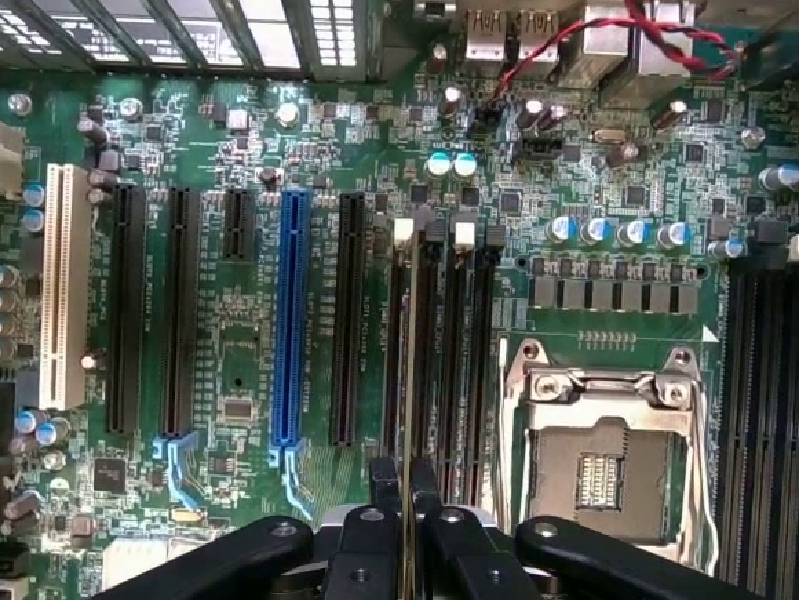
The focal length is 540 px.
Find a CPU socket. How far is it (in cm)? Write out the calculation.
Pixel: (613, 460)
Endpoints: (499, 449), (706, 458)
Span in pixels = sqrt((706 - 499)^2 + (458 - 449)^2) = 207 px
Real span: about 7.5 cm
Distance = focal length * real span / span in pixels = 540 * 7.5 / 207 = 19.6 cm
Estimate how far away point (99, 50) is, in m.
0.18
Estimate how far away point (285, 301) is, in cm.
19.4
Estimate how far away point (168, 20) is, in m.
0.16
